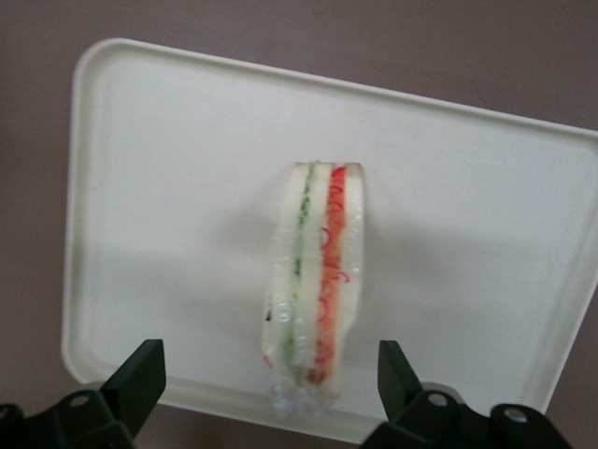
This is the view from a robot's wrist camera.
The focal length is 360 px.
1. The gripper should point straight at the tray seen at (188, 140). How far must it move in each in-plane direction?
Left by 67 millimeters, up by 98 millimeters.
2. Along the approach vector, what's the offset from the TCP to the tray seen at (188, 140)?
~110 millimeters.
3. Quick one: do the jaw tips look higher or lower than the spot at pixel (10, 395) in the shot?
Higher.
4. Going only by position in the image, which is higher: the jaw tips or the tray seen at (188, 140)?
The tray seen at (188, 140).
